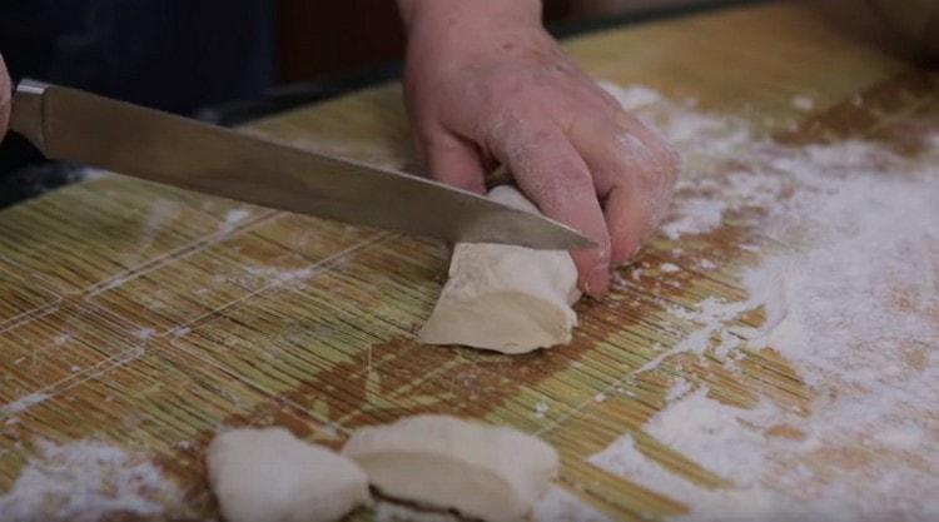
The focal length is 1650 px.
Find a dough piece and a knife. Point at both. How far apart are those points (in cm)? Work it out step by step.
Dough piece: pixel (505, 294), depth ≈ 55.0 cm
Knife: pixel (266, 170), depth ≈ 57.0 cm
Gap across the image ≈ 9.2 cm
Depth gap = 57.0 - 55.0 = 2.0 cm
Total distance = √(gap across the image² + depth gap²) = √(9.2² + 2.0²) = 9.4 cm
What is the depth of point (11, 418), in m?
0.526
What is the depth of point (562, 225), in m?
0.573
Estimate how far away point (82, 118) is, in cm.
56.9
